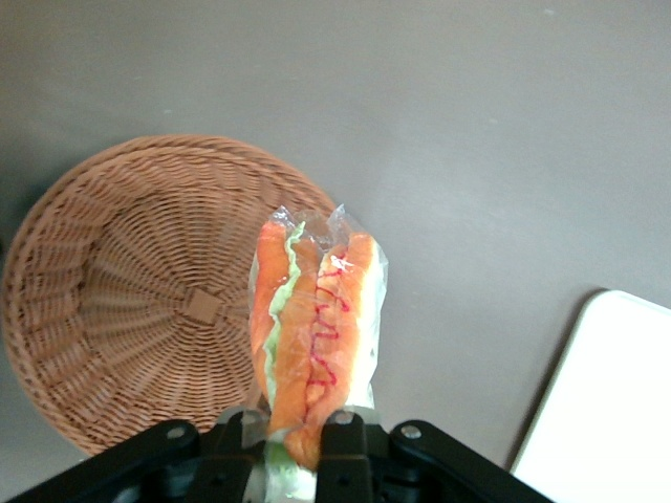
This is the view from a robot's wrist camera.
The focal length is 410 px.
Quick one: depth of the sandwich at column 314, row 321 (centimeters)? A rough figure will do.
14 cm
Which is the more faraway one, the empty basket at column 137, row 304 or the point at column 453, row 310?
The point at column 453, row 310
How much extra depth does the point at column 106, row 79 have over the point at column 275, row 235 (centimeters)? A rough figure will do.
16 cm
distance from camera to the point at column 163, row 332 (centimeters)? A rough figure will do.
37 cm
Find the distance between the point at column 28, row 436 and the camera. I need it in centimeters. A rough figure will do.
38 cm
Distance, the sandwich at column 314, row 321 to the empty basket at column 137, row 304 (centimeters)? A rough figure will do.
28 cm
